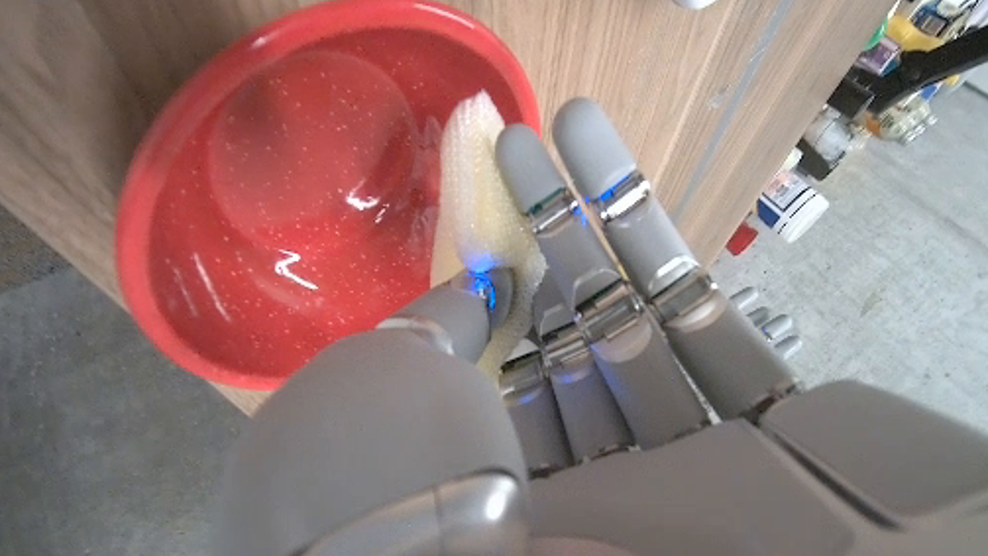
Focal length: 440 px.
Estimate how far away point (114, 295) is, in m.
0.182
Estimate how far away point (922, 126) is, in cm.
116.5
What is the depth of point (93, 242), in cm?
16.1
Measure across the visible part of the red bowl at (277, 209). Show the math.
Physical size ≈ 13.9 cm
Edge pixels: (180, 365), (429, 2)
Size in pixels = √((429 - 180)² + (365 - 2)²) = 440 px
